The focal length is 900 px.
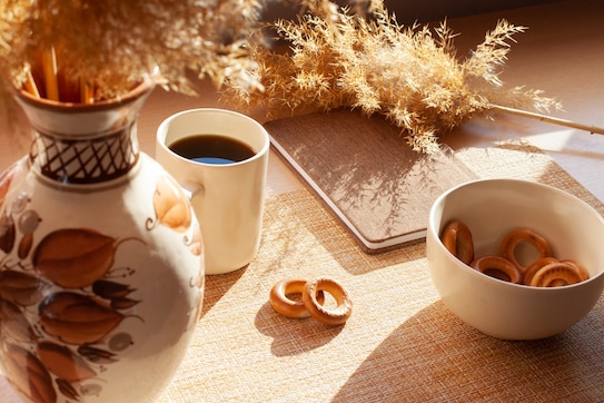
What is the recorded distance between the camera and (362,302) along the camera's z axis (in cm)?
84

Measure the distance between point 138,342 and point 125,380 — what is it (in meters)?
0.04

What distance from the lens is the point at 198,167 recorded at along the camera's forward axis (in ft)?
2.60

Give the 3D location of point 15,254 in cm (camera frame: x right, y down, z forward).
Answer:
(-18, 3, 55)

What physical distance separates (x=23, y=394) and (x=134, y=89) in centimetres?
23

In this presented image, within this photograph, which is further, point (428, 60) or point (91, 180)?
point (428, 60)

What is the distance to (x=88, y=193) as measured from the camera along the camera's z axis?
0.55 m

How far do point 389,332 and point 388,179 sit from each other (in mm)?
244

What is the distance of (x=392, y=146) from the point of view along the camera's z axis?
107 centimetres

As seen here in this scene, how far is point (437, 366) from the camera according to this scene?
77 centimetres

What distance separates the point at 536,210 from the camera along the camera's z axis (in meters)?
0.85

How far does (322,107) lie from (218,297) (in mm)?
383

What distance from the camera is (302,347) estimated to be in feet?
2.57

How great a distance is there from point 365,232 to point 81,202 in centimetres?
42

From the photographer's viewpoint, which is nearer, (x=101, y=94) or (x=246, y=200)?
(x=101, y=94)

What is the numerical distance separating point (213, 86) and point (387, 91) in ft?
0.80

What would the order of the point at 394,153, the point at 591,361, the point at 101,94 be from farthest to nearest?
1. the point at 394,153
2. the point at 591,361
3. the point at 101,94

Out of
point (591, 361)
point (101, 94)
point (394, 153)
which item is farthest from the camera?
point (394, 153)

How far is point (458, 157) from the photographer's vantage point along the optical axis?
1.07 metres

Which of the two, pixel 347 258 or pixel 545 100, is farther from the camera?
pixel 545 100

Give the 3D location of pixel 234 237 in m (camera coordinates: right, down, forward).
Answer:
(-0.06, 0.03, 0.84)

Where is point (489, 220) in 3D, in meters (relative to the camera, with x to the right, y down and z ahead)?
(0.18, 0.02, 0.86)

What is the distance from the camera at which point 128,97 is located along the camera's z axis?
0.52 m
